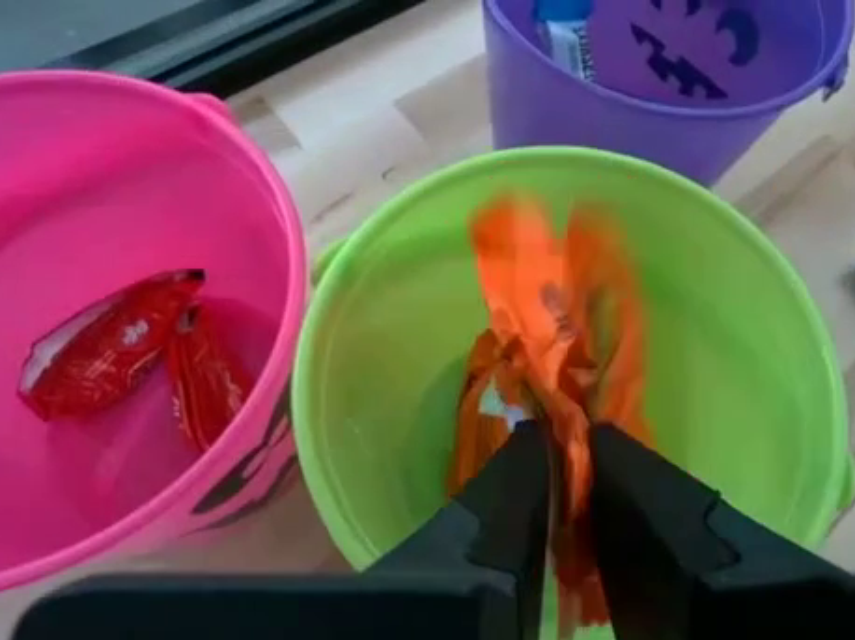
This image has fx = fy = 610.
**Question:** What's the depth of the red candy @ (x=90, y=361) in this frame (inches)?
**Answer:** It's about 9.4 in away.

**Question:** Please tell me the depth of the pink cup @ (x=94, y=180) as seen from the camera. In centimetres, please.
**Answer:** 20.8 cm or so.

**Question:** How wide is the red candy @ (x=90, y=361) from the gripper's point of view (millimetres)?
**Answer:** Around 34 mm across.

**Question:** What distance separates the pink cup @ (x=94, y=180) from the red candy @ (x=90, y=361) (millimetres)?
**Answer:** Roughly 74 mm.

